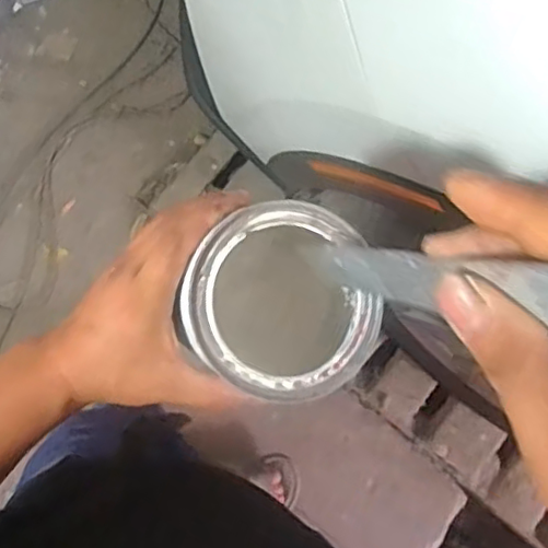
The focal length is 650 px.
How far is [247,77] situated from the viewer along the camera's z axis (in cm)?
93.4

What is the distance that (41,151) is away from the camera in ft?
4.540

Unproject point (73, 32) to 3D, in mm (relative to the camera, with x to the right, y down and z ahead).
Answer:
(-482, -585, 1468)

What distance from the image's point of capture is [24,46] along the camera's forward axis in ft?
4.730

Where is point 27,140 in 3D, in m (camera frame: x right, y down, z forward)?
(-0.558, -0.302, 1.389)

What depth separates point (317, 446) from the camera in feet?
4.365

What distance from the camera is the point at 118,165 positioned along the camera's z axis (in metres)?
1.397

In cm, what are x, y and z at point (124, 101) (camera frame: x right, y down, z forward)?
(-34.5, -39.8, 143.4)

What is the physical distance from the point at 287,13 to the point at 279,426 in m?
0.769

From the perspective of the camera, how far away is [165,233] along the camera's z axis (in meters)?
0.368

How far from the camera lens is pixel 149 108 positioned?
4.711ft

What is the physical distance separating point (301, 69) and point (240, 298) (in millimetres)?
536

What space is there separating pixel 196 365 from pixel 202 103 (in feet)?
2.296

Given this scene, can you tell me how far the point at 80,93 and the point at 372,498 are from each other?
1036 mm

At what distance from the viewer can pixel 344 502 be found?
134.5 centimetres

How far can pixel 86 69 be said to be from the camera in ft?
4.751
